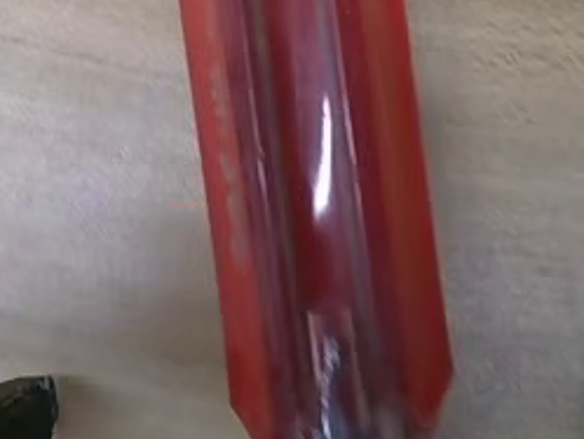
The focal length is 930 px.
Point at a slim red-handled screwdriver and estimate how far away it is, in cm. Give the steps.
Location: (317, 268)
Edges: (227, 344), (445, 315)
Apparent span = sqrt((445 - 227)^2 + (344 - 315)^2) = 220 px
Actual span ≈ 2.3 cm
Depth = focal length * actual span / apparent span = 930 * 2.3 / 220 = 9.7 cm
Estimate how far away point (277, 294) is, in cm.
9.2
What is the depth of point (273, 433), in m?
0.094
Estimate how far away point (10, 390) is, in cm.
9.0
